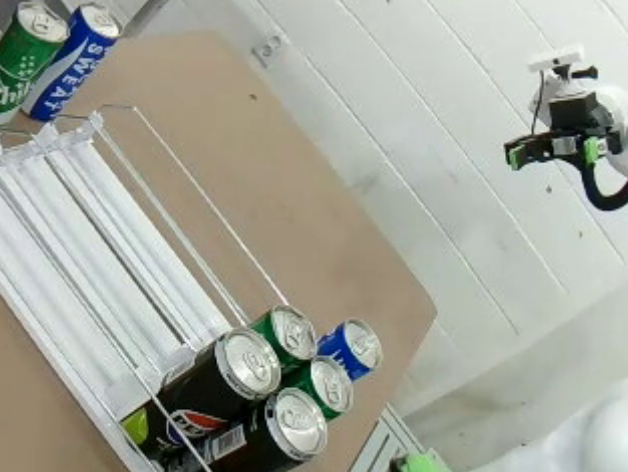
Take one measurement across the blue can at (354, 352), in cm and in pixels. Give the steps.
Real size ≈ 5.0 cm
Edges: (335, 327), (369, 372)
Size in the image = sqrt((369 - 335)^2 + (372 - 327)^2) = 56 px
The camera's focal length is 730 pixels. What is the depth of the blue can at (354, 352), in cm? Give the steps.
Depth = focal length * real size / size in the image = 730 * 5.0 / 56 = 65.2 cm
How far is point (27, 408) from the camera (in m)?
0.547
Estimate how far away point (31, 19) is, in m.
0.597
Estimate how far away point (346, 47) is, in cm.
202.1
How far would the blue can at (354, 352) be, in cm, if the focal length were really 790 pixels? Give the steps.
Depth = focal length * real size / size in the image = 790 * 5.0 / 56 = 70.5 cm
